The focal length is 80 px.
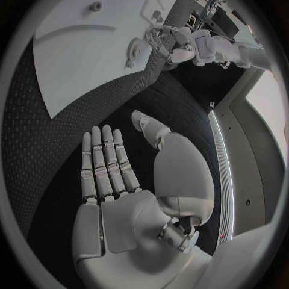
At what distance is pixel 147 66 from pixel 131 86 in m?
0.13

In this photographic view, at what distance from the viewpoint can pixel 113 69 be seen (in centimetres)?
17.1

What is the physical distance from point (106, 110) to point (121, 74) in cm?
11.8

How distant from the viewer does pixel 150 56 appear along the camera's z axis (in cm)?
29.7

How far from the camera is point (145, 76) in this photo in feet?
1.37

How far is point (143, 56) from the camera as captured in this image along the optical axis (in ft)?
0.79

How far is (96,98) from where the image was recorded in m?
0.19

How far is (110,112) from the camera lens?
304mm

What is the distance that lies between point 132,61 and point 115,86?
0.277 ft

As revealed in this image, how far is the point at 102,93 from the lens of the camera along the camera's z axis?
0.20 metres

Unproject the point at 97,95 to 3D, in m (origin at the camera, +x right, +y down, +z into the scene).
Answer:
(-0.126, -0.105, 0.187)

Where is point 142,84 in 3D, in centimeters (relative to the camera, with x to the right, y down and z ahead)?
(-0.4, -29.0, 44.7)

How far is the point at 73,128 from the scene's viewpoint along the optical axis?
0.16 metres

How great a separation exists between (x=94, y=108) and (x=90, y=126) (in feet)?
0.17

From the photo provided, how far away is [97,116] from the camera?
238 millimetres

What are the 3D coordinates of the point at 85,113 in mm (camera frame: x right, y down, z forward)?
(-156, -65, 179)
